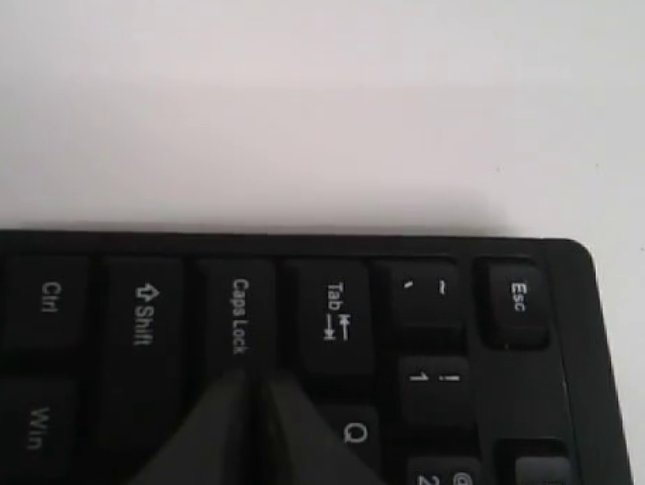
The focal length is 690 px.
(1) Is the gap between the fingertips and the keyboard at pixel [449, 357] smaller than 77 millimeters? Write 1 for yes and 0 for no.
Solution: 1
